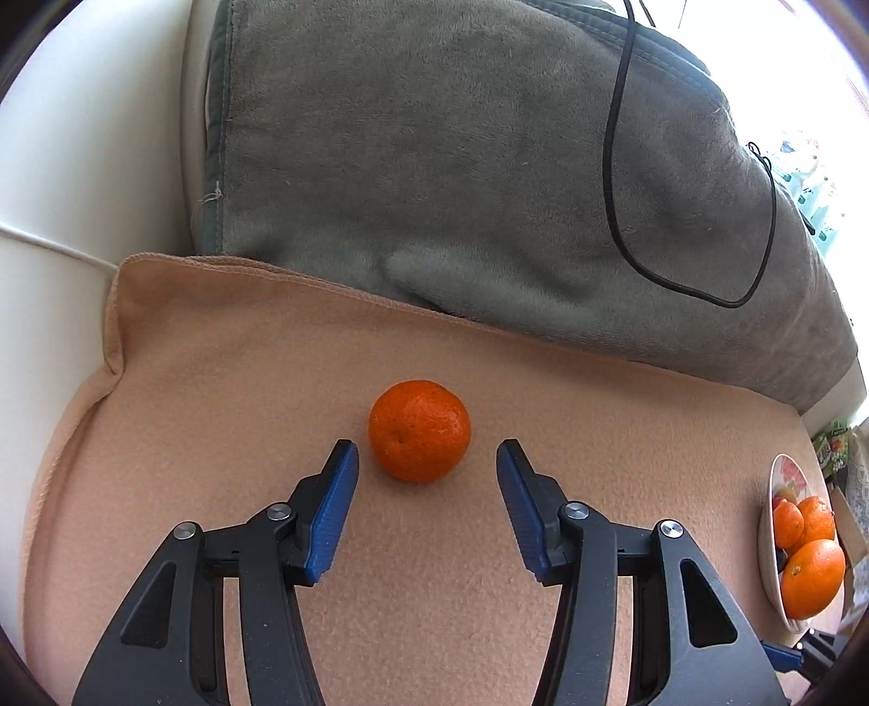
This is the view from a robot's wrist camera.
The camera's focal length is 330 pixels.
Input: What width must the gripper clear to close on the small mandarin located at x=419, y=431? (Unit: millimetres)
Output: 40
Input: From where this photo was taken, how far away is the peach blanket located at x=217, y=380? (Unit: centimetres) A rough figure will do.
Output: 14
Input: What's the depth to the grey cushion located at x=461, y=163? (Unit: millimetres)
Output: 137
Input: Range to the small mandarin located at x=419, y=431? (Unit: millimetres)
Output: 119
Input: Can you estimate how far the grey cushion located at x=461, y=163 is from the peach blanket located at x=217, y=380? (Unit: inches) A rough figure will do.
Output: 6
